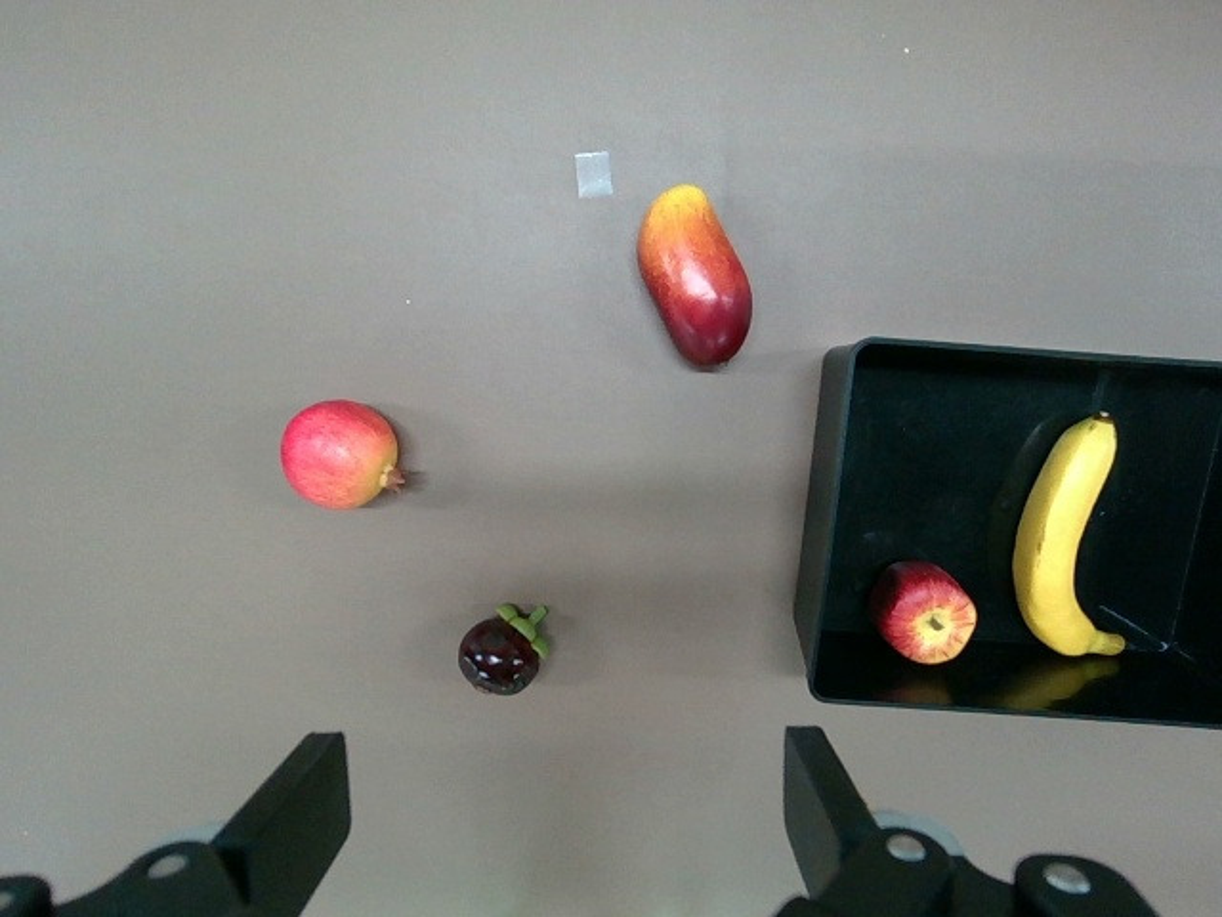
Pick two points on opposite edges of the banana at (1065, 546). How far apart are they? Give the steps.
Real size ≈ 16.7 cm
Endpoints: (1061, 434), (1070, 653)
Size in pixels = √((1070 − 1061)² + (653 − 434)²) = 219 px
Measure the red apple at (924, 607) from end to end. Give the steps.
Real size ≈ 6.6 cm
Endpoints: (889, 643), (954, 578)
Size in pixels = √((954 − 889)² + (643 − 578)²) = 92 px
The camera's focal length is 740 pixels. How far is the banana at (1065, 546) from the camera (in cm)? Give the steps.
Distance = focal length × real size / size in pixels = 740 × 16.7 / 219 = 56.4 cm
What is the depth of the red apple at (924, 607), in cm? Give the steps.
Distance = focal length × real size / size in pixels = 740 × 6.6 / 92 = 53.1 cm
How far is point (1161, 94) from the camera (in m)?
0.50
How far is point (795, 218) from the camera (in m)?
0.52
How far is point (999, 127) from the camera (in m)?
0.51
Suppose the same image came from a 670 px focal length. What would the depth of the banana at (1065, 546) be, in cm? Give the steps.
Distance = focal length × real size / size in pixels = 670 × 16.7 / 219 = 51.1 cm
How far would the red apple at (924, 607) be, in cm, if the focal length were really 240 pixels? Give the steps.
Distance = focal length × real size / size in pixels = 240 × 6.6 / 92 = 17.2 cm
